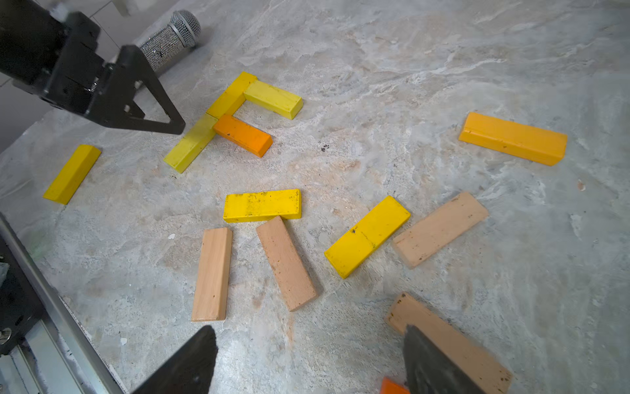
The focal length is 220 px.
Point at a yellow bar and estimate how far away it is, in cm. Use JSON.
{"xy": [200, 134], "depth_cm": 32.2}
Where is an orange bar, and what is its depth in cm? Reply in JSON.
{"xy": [246, 136], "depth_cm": 30.4}
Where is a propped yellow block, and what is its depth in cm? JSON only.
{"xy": [62, 189], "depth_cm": 32.0}
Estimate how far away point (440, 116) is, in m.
0.28
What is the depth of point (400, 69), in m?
0.33
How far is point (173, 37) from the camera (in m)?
0.40
